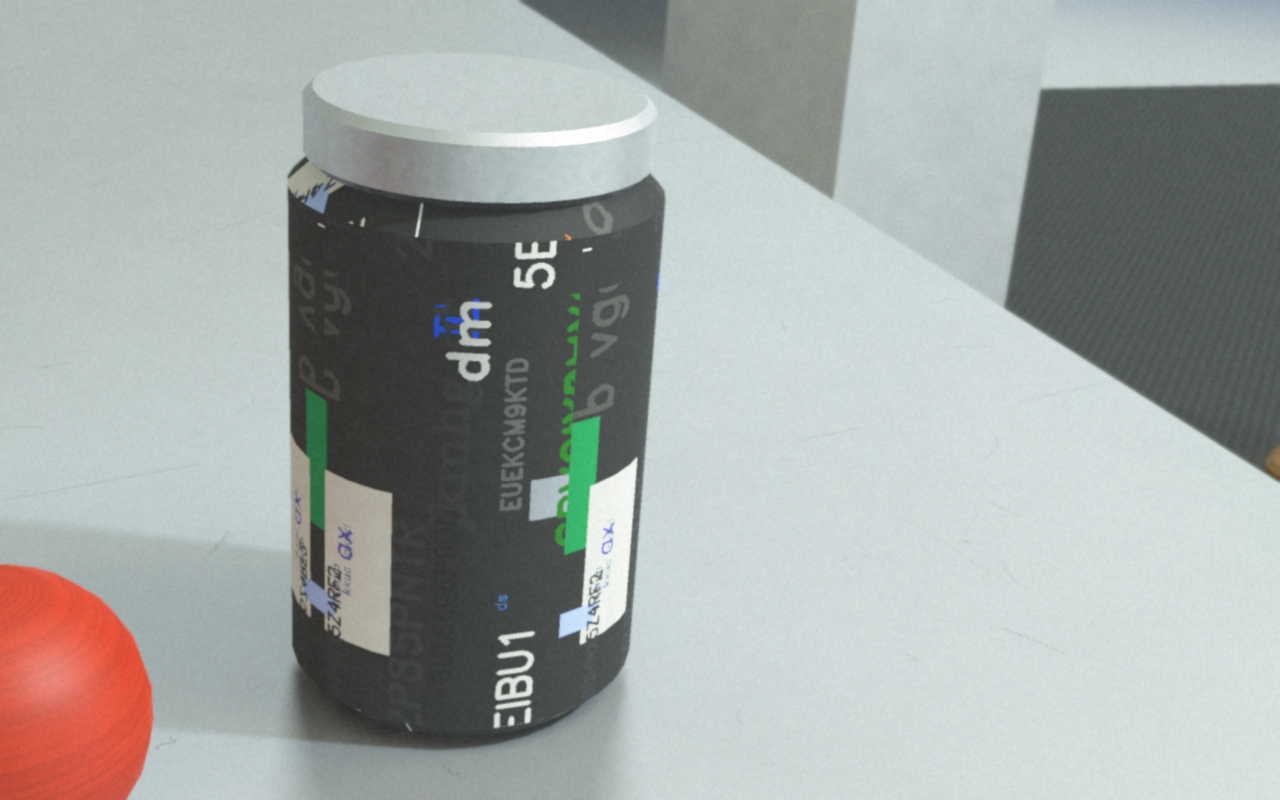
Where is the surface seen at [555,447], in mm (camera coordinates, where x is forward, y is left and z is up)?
(348, 17, -10)

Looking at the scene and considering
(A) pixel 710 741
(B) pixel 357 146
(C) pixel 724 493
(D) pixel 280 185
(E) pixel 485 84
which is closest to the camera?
(B) pixel 357 146

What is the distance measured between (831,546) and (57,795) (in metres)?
0.232

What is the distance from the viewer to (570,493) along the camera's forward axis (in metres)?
0.355

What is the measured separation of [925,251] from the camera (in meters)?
2.521

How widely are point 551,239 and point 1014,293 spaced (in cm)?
332.3

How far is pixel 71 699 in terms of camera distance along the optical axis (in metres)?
0.303

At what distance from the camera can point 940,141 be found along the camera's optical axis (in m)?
2.455

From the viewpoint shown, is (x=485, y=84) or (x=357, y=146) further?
(x=485, y=84)

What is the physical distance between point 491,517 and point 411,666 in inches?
1.57

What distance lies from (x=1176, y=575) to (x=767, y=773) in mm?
159

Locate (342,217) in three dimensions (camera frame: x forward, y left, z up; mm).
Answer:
(332, 58, 35)

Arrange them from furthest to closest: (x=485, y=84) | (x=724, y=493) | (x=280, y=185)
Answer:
(x=280, y=185) > (x=724, y=493) > (x=485, y=84)

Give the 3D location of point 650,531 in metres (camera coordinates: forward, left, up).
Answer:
(0.472, -0.003, -0.036)

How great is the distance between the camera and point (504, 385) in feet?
1.108

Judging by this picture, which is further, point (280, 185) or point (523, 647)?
point (280, 185)

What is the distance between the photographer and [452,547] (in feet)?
1.151

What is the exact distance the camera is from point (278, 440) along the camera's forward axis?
1.667 feet

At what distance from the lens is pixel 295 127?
835 millimetres

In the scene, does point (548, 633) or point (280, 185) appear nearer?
point (548, 633)

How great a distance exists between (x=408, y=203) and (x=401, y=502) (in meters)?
0.062

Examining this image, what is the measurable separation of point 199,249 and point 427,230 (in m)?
0.360

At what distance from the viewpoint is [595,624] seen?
375 millimetres
